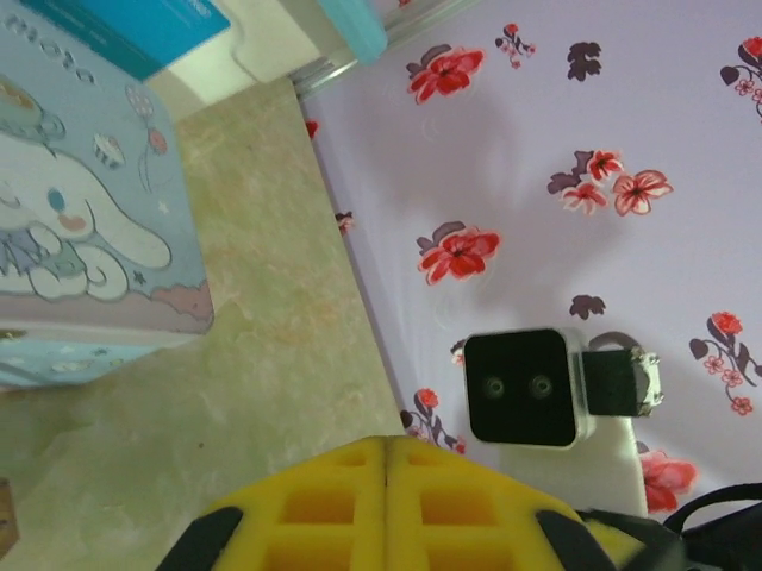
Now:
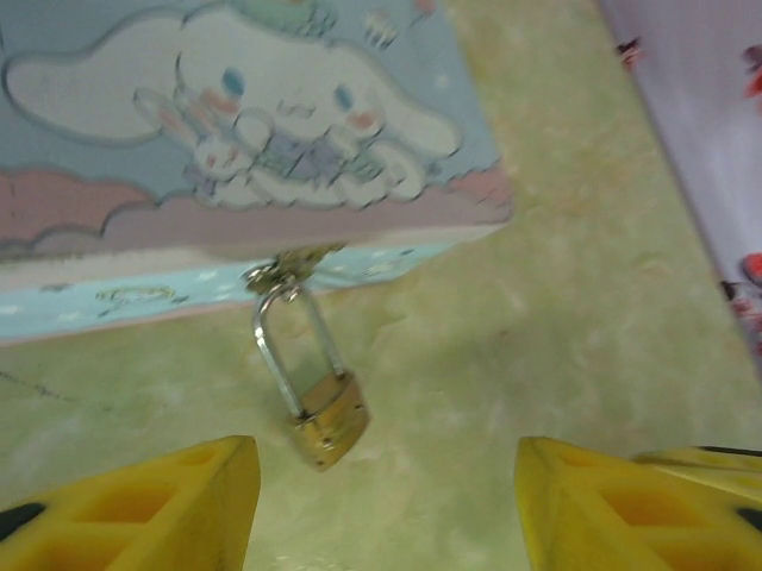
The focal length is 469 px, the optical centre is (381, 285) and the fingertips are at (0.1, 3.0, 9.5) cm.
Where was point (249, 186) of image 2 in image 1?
out of view
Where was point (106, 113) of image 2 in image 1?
out of view
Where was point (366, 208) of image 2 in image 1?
[58, 302]
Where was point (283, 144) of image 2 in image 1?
out of view
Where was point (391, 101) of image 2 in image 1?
[105, 214]
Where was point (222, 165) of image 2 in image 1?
out of view
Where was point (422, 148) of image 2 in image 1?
[129, 258]
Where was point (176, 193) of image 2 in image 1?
out of view
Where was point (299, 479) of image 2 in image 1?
out of view
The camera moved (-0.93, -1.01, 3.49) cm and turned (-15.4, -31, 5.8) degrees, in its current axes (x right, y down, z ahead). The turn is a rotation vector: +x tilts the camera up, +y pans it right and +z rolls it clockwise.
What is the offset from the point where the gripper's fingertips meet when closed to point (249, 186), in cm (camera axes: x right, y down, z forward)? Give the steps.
In image 1: out of view, so can't triangulate
Estimated depth ≈ 11.6 cm
Right of the camera = (x - centre x) · depth / focal length = (249 - 381) · 11.6 / 469 = -3.3 cm
Down from the camera = (y - centre y) · depth / focal length = (186 - 285) · 11.6 / 469 = -2.4 cm
Offset = (right, down, depth) - fingertips = (-3.3, -2.4, 11.6) - (0.1, 3.0, 9.5) = (-3.4, -5.4, 2.1) cm
If I closed now, would that point be between the fingertips? no
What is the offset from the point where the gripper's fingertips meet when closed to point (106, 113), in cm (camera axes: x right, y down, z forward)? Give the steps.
In image 1: out of view, so can't triangulate
Estimated depth ≈ 10.1 cm
Right of the camera = (x - centre x) · depth / focal length = (106 - 381) · 10.1 / 469 = -5.9 cm
Down from the camera = (y - centre y) · depth / focal length = (113 - 285) · 10.1 / 469 = -3.7 cm
Offset = (right, down, depth) - fingertips = (-5.9, -3.7, 10.1) - (0.1, 3.0, 9.5) = (-6.0, -6.7, 0.6) cm
If I closed now, would that point be between the fingertips? no
